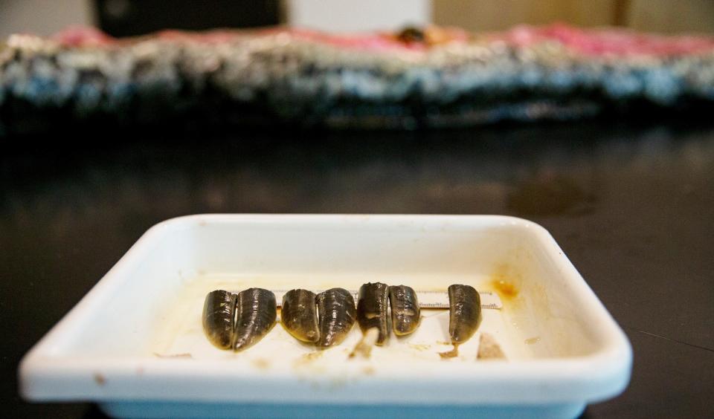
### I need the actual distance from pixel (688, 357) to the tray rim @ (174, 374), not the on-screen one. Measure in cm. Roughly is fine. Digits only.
33

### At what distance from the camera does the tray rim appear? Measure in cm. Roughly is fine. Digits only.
37

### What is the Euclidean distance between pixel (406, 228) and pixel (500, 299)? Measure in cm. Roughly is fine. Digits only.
9

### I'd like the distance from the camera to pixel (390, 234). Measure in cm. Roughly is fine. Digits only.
55

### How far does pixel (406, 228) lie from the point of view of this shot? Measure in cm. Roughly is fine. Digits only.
55

